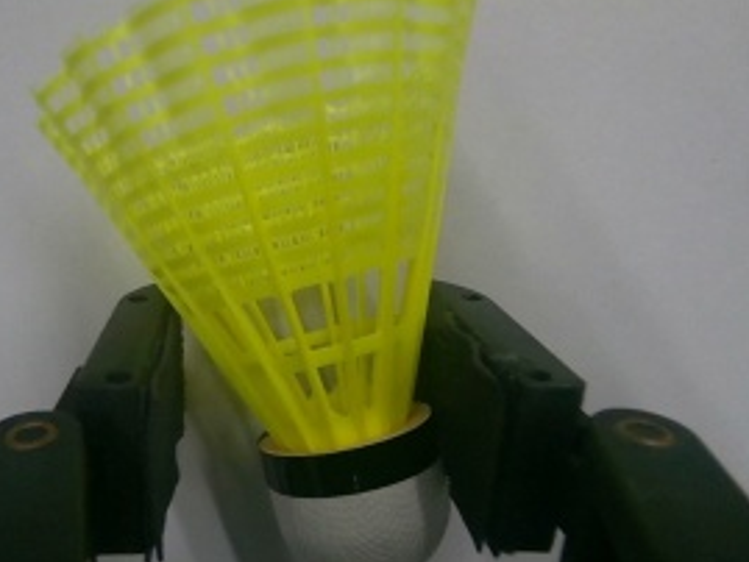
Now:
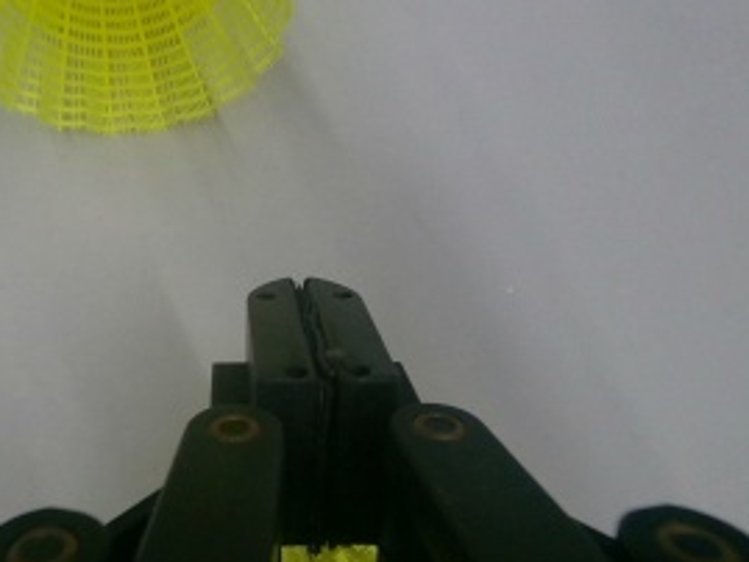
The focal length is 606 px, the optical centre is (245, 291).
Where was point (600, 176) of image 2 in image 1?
out of view
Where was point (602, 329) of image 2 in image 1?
out of view
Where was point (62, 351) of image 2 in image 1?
[606, 45]
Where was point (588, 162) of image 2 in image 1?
out of view
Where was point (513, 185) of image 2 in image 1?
out of view
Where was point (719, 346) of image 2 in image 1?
out of view
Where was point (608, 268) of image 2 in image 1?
out of view
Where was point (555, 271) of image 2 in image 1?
out of view
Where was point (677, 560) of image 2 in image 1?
on the gripper
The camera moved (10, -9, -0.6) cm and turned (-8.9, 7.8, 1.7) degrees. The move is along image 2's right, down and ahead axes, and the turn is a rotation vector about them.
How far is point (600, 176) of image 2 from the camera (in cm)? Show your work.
Same point in image 1: out of view, so can't triangulate
Depth by eye ≈ 16.5 cm
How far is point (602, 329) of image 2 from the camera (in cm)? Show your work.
Same point in image 1: out of view, so can't triangulate
Depth by eye ≈ 15.8 cm
